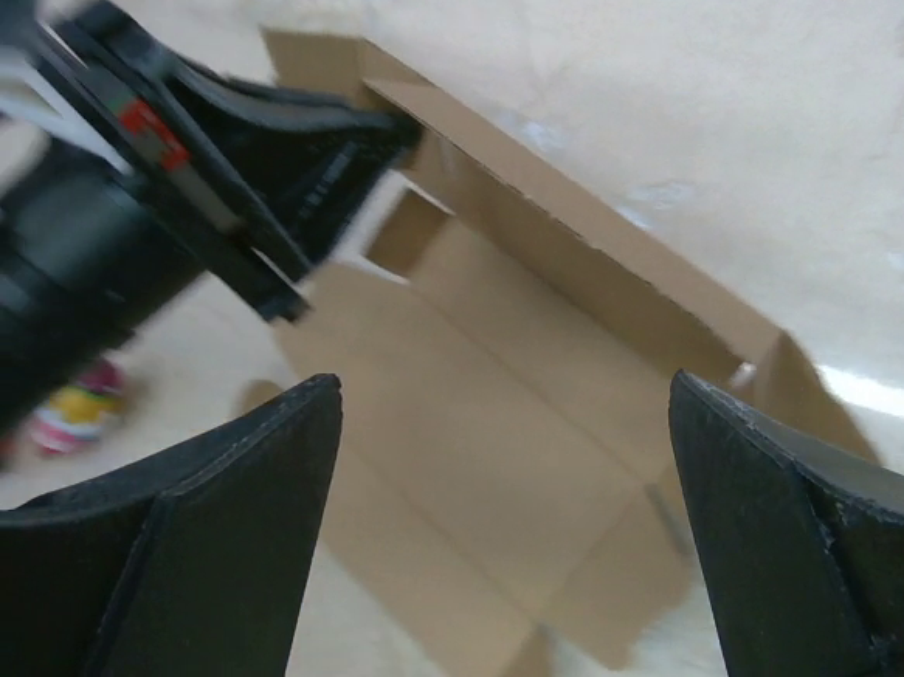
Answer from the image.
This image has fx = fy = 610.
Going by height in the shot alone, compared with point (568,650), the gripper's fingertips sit higher.
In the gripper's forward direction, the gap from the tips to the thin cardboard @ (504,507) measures 4.6cm.
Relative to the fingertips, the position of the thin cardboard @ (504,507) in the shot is lower.
